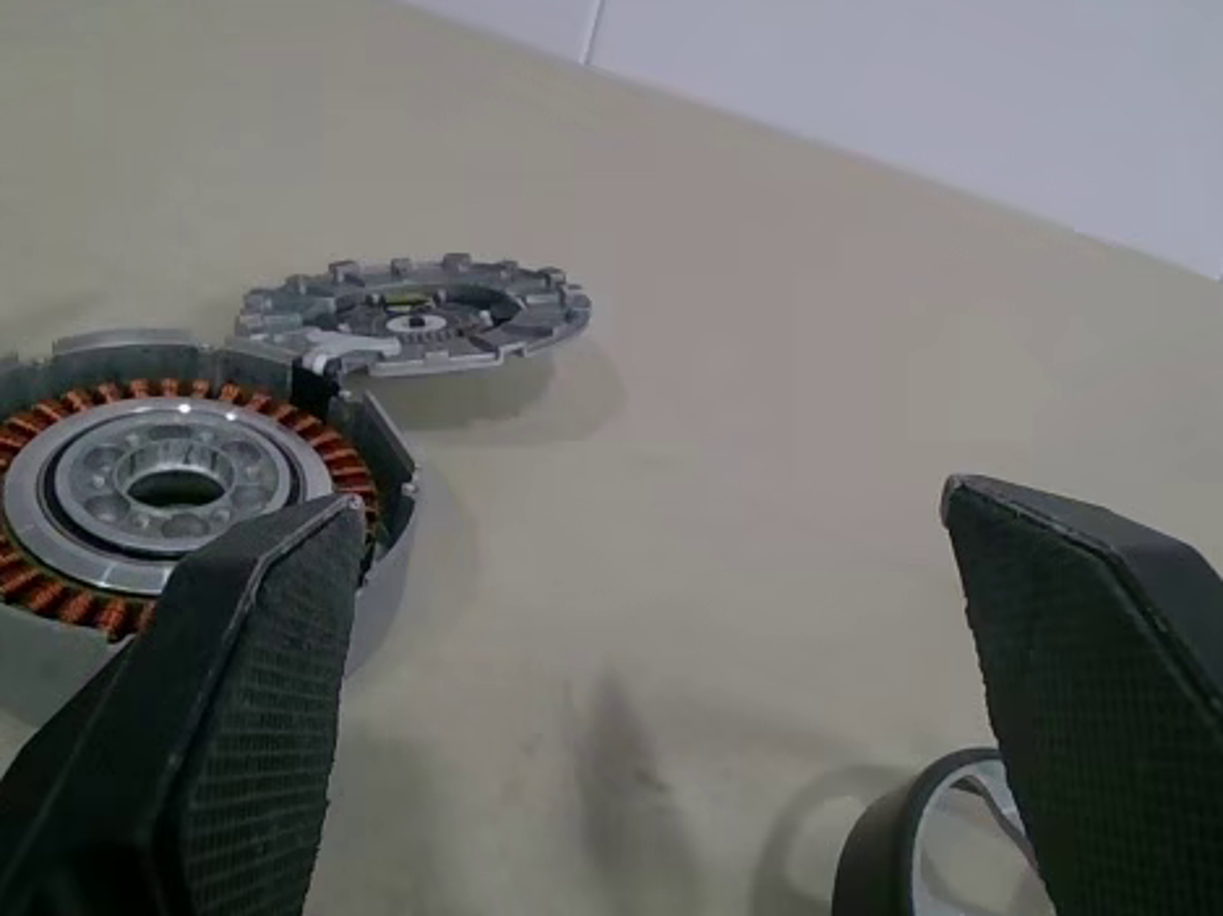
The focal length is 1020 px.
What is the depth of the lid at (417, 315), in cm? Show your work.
Actual size ≈ 8.7 cm
Edges: (235, 328), (587, 303)
Apparent size = sqrt((587 - 235)^2 + (328 - 303)^2) = 353 px
Distance = focal length * actual size / apparent size = 1020 * 8.7 / 353 = 25.1 cm
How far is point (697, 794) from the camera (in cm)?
17.7
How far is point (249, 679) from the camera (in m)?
0.070
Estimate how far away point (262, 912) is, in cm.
7.1
